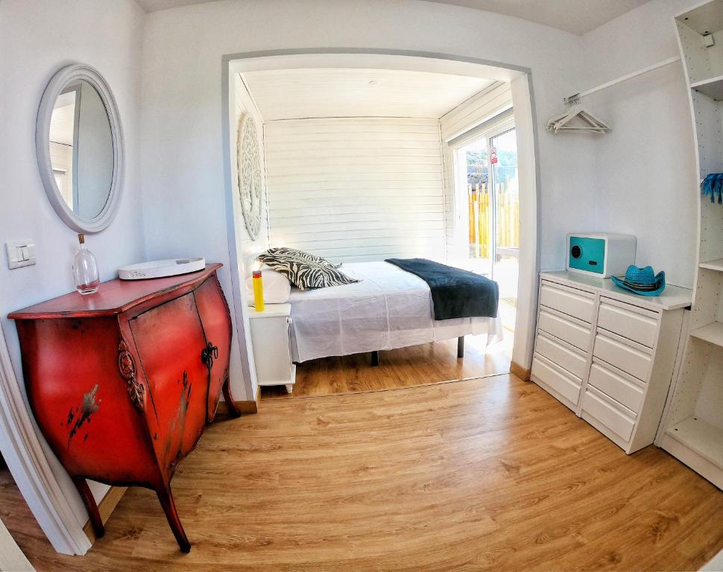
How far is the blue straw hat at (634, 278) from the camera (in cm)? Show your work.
Opposite edges: (610, 278), (665, 283)
Physical span ≈ 31.7 cm
Span in the image = √((665 − 610)² + (283 − 278)²) = 55 px
Focal length ≈ 320 px
Depth = focal length × physical span ÷ span in the image = 320 × 31.7 ÷ 55 = 184.4 cm
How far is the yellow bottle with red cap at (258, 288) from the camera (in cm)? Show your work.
Opposite edges: (257, 270), (260, 311)
Physical span ≈ 32.2 cm
Span in the image = √((260 − 257)² + (311 − 270)²) = 41 px
Depth = focal length × physical span ÷ span in the image = 320 × 32.2 ÷ 41 = 251.3 cm
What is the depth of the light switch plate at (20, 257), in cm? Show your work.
Opposite edges: (6, 254), (35, 254)
Physical span ≈ 10.8 cm
Span in the image = 35 − 6 = 29 px
Depth = focal length × physical span ÷ span in the image = 320 × 10.8 ÷ 29 = 119.2 cm
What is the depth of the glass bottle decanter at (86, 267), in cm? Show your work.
Opposite edges: (82, 233), (88, 294)
Physical span ≈ 26.3 cm
Span in the image = √((88 − 82)² + (294 − 233)²) = 61 px
Depth = focal length × physical span ÷ span in the image = 320 × 26.3 ÷ 61 = 138.0 cm
